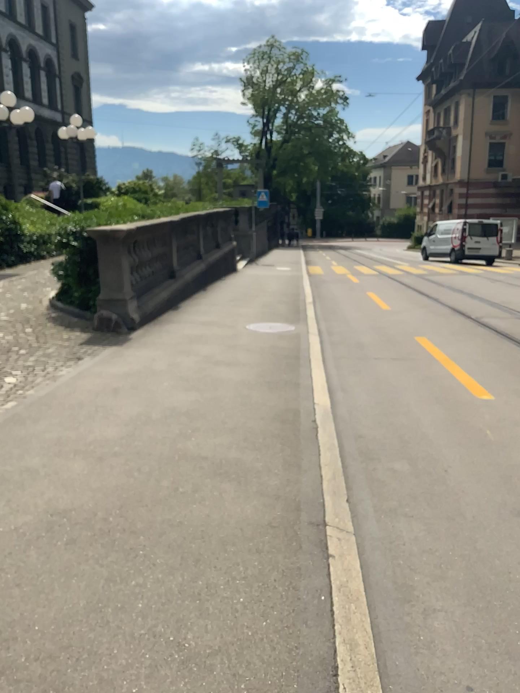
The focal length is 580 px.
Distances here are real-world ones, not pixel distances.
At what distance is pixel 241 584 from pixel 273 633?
0.97 ft

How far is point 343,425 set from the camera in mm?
4254

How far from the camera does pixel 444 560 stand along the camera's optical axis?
263 cm

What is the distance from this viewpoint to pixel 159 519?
2.79m

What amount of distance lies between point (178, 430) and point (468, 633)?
229cm

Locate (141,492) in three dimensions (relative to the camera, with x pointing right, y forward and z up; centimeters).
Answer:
(-63, 306, -82)

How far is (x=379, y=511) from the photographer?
3086mm

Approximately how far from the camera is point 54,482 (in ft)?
10.4

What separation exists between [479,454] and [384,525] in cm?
119

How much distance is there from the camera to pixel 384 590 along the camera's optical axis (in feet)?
7.91

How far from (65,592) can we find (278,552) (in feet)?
2.94

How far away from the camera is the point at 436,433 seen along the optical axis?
4129 mm

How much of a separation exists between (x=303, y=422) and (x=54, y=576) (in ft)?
7.42

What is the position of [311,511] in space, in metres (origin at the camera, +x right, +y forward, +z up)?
(0.27, 2.94, -0.88)

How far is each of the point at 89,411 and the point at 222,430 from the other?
110cm

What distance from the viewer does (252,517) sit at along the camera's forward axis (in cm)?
285

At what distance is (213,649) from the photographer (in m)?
1.95

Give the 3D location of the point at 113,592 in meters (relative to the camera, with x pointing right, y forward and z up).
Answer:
(-0.56, 2.23, -0.98)
